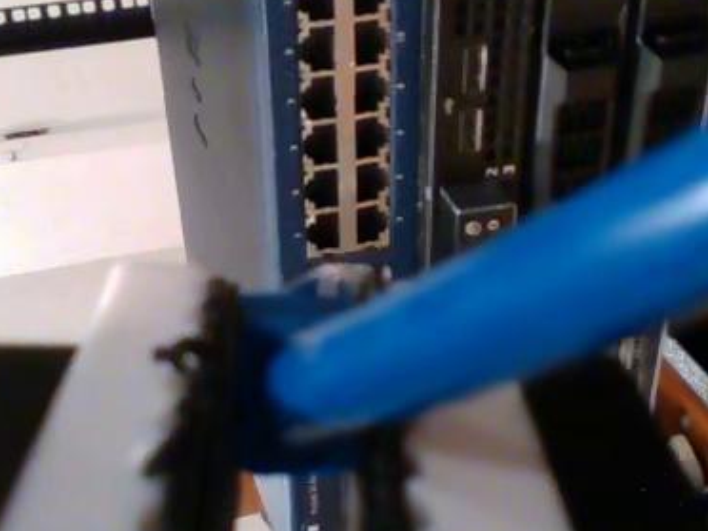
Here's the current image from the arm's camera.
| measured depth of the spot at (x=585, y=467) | 79 millimeters |
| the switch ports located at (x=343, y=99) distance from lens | 328 millimeters |
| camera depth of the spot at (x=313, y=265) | 353 millimeters |
